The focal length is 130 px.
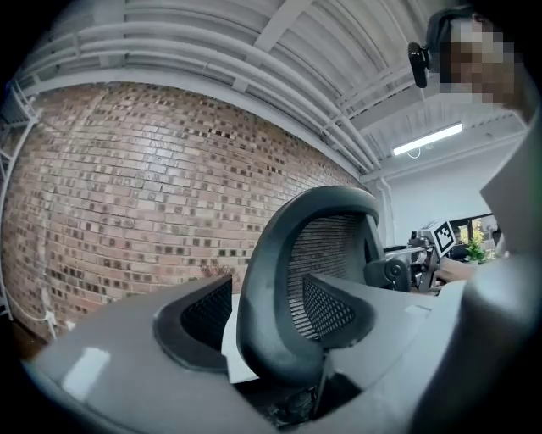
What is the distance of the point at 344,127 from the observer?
1.64m

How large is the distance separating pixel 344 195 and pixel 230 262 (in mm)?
831

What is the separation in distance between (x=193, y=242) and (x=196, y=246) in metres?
0.03

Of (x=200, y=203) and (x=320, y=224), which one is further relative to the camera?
(x=200, y=203)

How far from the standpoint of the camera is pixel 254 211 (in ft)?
3.16

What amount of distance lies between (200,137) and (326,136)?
1.89 metres

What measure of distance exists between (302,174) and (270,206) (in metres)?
0.61

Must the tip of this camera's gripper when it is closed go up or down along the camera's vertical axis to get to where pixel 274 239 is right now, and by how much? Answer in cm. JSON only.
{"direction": "up", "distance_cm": 3.3}

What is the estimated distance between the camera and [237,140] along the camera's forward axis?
97.1 centimetres

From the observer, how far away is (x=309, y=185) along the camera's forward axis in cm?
139.3

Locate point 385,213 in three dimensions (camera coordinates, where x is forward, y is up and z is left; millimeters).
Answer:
(2322, 63, -2593)

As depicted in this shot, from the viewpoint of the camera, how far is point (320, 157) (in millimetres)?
1654

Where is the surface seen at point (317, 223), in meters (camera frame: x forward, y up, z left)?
(0.126, -0.008, -0.047)

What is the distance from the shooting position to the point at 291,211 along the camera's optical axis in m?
0.12

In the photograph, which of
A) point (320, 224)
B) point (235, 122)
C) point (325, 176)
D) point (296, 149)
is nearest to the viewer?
point (320, 224)

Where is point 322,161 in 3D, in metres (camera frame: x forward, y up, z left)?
(1.658, 0.773, -0.722)

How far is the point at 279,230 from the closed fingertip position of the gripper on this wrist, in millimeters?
41

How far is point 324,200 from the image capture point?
13.2 cm

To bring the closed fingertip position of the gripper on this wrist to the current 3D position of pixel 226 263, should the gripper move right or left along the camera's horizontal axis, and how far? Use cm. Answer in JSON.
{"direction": "left", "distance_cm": 30.4}

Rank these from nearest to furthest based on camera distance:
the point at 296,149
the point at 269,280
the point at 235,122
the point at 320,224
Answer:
1. the point at 269,280
2. the point at 320,224
3. the point at 235,122
4. the point at 296,149

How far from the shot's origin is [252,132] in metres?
1.07

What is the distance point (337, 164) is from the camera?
192.7 cm

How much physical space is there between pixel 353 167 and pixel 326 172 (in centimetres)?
122.8

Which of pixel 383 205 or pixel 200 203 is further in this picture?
pixel 383 205

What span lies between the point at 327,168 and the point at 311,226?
1894mm

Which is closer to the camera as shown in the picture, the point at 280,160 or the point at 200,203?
the point at 200,203

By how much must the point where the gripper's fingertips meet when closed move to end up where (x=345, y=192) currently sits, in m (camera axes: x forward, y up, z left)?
(0.029, 0.081, -0.081)
